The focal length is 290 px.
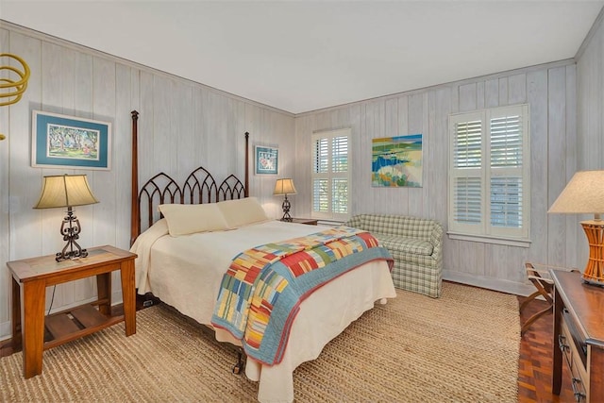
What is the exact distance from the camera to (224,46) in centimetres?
278

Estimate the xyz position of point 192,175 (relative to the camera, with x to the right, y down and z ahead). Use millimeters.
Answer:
(-1410, -342, 3736)

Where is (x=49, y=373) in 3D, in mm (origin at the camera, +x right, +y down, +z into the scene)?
(-1747, 1189, 1999)

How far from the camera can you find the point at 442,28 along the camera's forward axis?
97.7 inches

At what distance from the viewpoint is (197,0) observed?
2.12 meters

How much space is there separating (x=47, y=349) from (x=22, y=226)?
1095mm

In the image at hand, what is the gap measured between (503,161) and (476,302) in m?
1.68

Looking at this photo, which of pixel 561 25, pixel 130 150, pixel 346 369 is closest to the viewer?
pixel 346 369

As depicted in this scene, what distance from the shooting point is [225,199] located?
4117 millimetres

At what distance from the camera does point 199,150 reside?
151 inches

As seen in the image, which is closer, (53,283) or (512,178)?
(53,283)

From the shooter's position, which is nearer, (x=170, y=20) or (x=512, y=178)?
(x=170, y=20)

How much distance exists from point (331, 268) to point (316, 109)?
3.53 meters

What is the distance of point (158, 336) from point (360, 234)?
6.68ft

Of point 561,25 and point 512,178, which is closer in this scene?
point 561,25

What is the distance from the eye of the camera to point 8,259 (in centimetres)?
243

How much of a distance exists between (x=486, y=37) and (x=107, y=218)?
407 cm

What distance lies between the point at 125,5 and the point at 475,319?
4.03m

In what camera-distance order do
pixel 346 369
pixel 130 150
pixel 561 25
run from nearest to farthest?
pixel 346 369, pixel 561 25, pixel 130 150

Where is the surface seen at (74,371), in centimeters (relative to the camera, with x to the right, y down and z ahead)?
(-159, 119, 202)

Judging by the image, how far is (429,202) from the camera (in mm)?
4004

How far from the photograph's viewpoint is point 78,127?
2.75m

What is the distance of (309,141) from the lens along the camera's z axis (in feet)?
17.3
